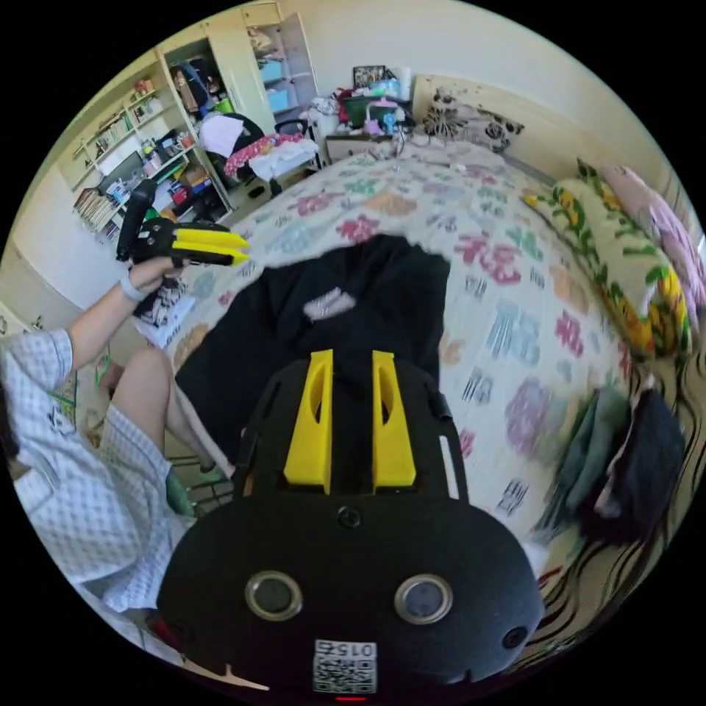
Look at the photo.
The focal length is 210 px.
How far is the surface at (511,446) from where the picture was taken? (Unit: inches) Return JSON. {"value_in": 10.4}
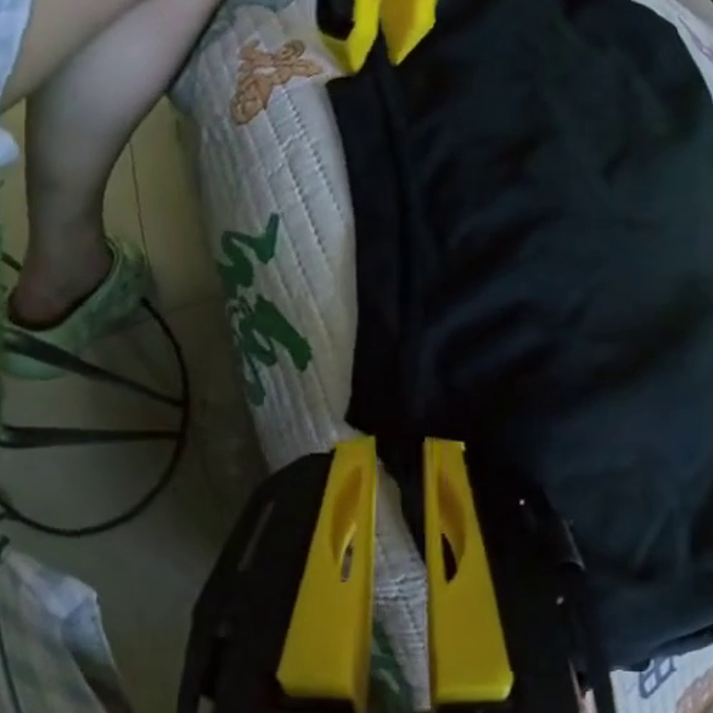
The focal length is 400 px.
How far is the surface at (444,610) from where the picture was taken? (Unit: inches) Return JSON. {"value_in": 2.4}
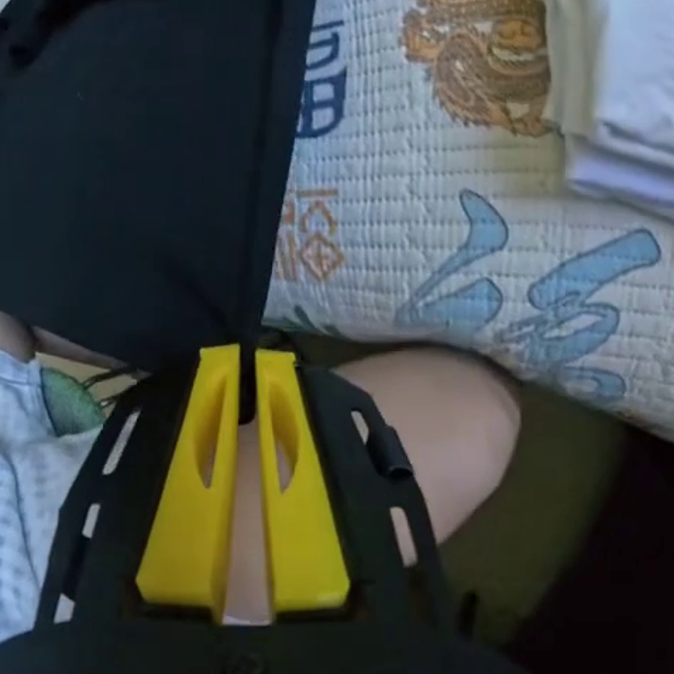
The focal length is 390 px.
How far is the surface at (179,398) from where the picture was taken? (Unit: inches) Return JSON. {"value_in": 3.5}
